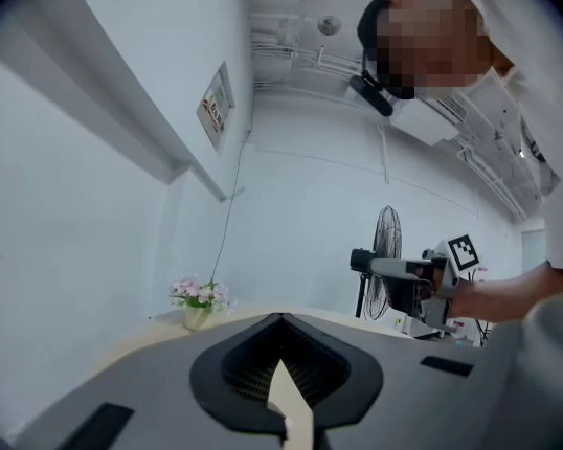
Query: Of point (402, 131) and point (317, 294), which lies nearer to the camera?
1: point (317, 294)
2: point (402, 131)
Result: 1
Query: Using depth, how far is point (245, 273) from point (211, 170)?
1: 2.0m
2: 1.0m
3: 8.3m
4: 4.1m
Result: 2
Query: In this image, which is closer: point (291, 128) or point (245, 273)?
1: point (245, 273)
2: point (291, 128)
Result: 1
Query: Between point (317, 294) and point (257, 215), what's the distance?
1: 0.6m
2: 1.0m
Result: 2
Query: I'd like the distance from the camera to point (336, 245).
1: 1.6m
2: 3.2m
3: 6.6m
Result: 1
Query: Is it more than 0.59m from the camera to point (211, 170)?
1: Yes
2: No
Result: 1
Query: how far is it point (291, 128) to point (402, 131)
1: 3.1m
2: 1.8m
3: 0.6m
4: 1.0m
Result: 2
